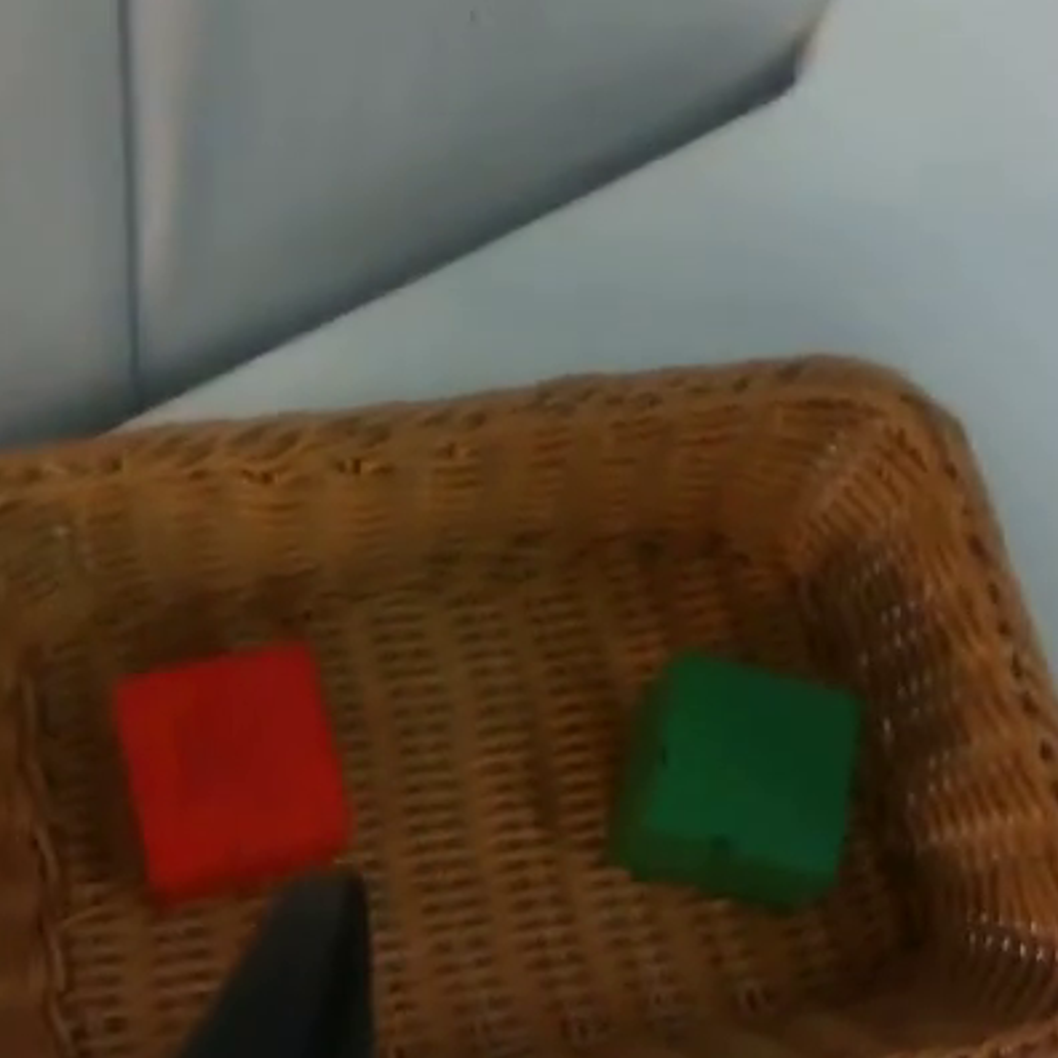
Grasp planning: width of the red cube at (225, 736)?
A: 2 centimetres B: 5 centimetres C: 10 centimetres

B: 5 centimetres

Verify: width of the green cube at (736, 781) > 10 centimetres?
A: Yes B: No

B: No

